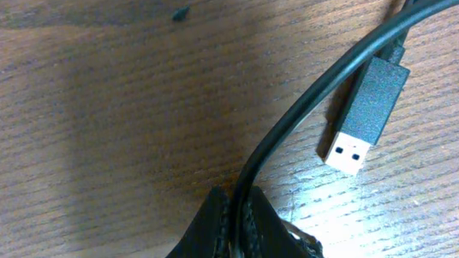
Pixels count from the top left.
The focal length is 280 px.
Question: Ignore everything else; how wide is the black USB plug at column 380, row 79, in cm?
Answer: 1.4 centimetres

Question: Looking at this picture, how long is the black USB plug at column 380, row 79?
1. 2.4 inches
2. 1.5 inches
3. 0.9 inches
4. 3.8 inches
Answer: 2

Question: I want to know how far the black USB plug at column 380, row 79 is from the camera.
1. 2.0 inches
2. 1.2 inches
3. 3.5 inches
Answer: 3

